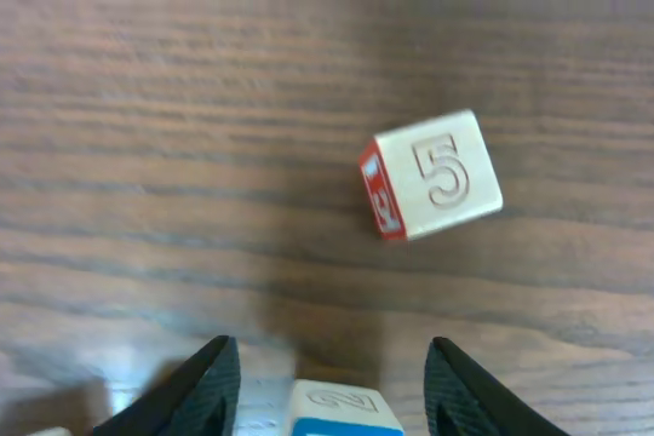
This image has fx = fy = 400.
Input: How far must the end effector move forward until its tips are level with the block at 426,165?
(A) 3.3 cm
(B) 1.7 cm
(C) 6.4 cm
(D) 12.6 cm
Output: A
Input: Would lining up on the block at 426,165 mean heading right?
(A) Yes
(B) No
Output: A
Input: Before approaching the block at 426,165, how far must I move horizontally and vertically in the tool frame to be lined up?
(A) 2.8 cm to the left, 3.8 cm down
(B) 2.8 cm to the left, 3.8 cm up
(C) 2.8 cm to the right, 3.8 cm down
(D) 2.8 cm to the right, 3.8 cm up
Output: D
